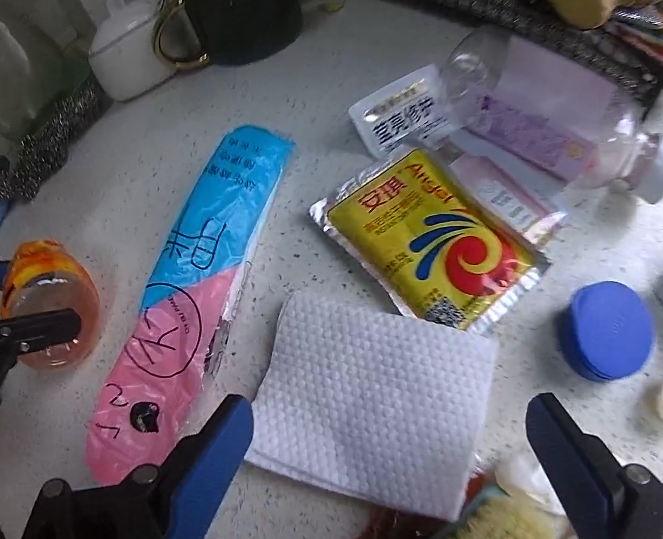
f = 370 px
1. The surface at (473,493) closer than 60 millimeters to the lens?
no
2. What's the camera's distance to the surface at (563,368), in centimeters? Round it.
I'd estimate 15 centimeters.
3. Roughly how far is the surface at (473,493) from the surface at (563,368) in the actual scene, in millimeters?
Around 75 millimeters.
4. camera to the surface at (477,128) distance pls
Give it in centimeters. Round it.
Its depth is about 20 centimeters.
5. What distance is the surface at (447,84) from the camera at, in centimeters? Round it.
About 19 centimeters from the camera.
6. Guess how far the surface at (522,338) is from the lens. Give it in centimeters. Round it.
It's 16 centimeters away.
